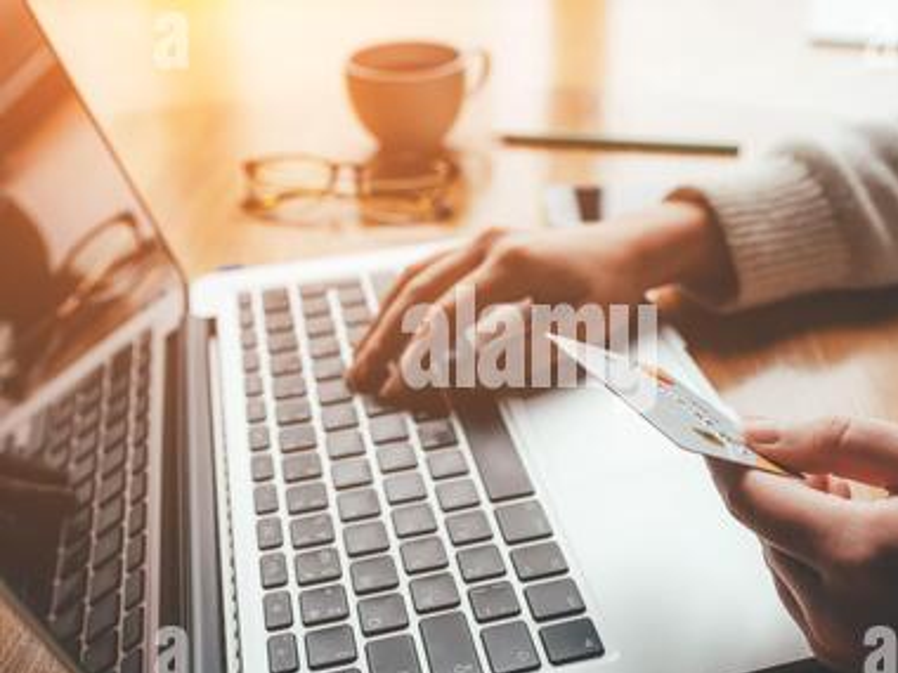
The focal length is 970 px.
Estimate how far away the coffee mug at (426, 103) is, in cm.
86.6
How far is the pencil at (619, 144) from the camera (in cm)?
89.1
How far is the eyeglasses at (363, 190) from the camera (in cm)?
85.1
